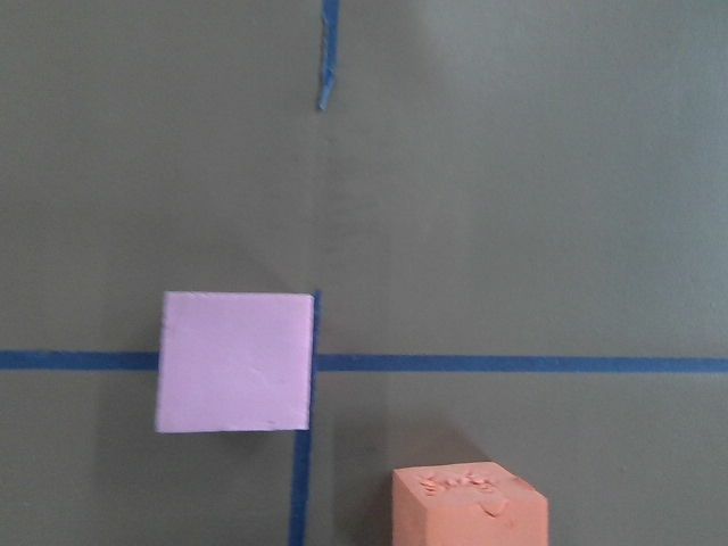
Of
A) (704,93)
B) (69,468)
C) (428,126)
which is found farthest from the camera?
(704,93)

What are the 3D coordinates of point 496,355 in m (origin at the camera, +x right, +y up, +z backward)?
(0.080, -0.048, -0.318)

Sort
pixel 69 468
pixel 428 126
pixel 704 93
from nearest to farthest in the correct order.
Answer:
1. pixel 69 468
2. pixel 428 126
3. pixel 704 93

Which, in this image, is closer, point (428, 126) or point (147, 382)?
point (147, 382)

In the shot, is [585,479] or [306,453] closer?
[306,453]

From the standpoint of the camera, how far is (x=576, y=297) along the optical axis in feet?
1.088

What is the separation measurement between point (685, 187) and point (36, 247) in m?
0.393

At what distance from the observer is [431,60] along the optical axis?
317 millimetres

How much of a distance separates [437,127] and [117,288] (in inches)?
7.91

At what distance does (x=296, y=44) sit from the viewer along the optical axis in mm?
300

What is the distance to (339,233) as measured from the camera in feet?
0.986

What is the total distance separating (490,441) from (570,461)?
0.055 m

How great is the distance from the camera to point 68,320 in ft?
0.879

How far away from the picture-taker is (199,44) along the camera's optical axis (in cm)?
28.9

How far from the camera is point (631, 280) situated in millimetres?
341

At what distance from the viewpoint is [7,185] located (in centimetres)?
26.5

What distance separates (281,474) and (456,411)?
106 mm

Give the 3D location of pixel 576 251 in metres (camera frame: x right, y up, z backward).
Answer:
(0.134, 0.015, -0.333)

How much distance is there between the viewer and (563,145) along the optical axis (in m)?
0.334

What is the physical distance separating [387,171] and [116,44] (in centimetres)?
16.0

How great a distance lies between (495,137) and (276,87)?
134 mm

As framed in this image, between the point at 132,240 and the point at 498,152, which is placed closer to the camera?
the point at 132,240

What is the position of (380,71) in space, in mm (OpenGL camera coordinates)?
(10, 120, -310)
